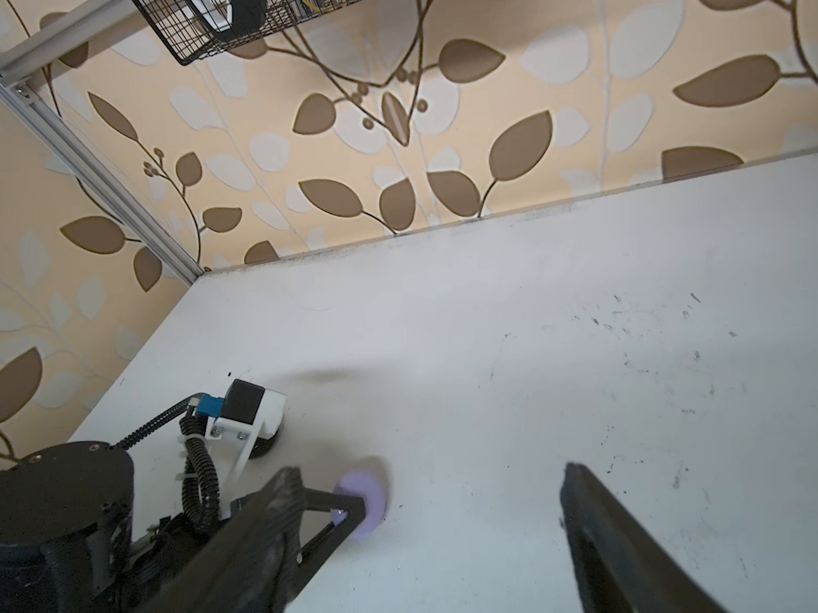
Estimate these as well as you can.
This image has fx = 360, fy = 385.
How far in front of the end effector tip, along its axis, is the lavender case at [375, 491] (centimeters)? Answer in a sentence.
The axial distance from the jaws to the lavender case at [375, 491] is 15.6 cm.
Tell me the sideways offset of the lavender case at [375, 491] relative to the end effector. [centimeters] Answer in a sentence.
With respect to the gripper tips, the lateral displacement of the lavender case at [375, 491] is 5.0 cm to the left.
